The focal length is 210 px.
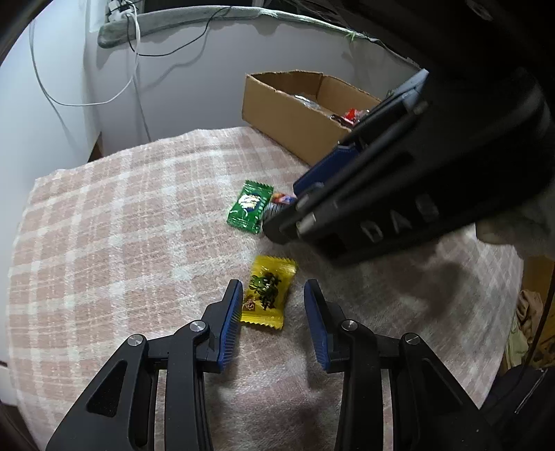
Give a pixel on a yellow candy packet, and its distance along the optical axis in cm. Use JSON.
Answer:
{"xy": [266, 292], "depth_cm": 12.2}

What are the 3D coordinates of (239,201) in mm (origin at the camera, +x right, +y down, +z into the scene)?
(-27, -23, 163)

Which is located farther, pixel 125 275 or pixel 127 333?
pixel 125 275

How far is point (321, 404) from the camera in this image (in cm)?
9.0

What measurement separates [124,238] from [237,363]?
11.8 centimetres

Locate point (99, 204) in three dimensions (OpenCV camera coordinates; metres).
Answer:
(-0.155, -0.024, 0.142)

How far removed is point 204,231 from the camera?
5.84 inches

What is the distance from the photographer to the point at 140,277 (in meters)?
0.12

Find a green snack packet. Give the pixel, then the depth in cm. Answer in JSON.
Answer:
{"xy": [250, 207], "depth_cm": 16.0}

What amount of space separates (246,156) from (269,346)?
6.75 inches

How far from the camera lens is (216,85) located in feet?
1.64

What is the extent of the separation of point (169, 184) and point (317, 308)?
0.506ft

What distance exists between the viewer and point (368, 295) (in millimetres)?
139

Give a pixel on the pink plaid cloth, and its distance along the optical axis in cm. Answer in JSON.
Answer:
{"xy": [121, 226], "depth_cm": 13.6}

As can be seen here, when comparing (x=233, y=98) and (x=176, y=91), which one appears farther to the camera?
(x=233, y=98)

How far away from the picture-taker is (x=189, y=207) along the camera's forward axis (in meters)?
0.16

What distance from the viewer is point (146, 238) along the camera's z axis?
0.446 ft

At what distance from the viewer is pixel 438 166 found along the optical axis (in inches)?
1.24

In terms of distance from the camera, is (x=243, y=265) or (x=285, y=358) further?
(x=243, y=265)

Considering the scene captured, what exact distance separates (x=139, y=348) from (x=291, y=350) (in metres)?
0.08
